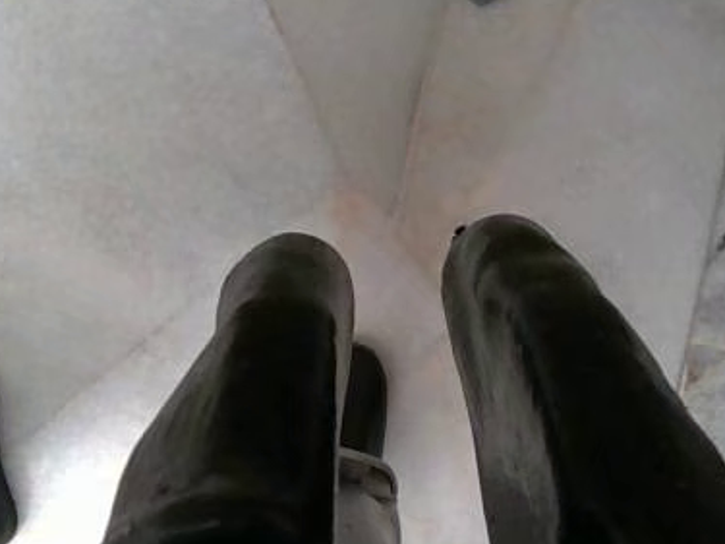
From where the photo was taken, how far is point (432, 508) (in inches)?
25.13

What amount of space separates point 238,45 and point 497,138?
0.22 meters

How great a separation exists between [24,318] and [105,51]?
8.67 inches

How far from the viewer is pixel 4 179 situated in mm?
631

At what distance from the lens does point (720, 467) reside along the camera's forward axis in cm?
9.3

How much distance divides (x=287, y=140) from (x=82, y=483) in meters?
0.32

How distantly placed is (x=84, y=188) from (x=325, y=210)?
0.626 ft

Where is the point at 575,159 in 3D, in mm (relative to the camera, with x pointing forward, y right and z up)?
(640, 170, 89)

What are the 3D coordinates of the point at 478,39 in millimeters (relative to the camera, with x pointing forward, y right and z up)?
(638, 91, 182)

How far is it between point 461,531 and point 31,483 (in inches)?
13.99

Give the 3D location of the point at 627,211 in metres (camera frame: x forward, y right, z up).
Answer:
(0.644, 0.215, 0.048)

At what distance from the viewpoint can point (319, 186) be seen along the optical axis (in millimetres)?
633

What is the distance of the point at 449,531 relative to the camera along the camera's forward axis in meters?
0.64

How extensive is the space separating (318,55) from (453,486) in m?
0.36

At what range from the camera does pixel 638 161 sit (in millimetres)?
644

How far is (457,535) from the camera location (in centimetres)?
64.0

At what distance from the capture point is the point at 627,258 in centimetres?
64.6

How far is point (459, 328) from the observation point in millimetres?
106
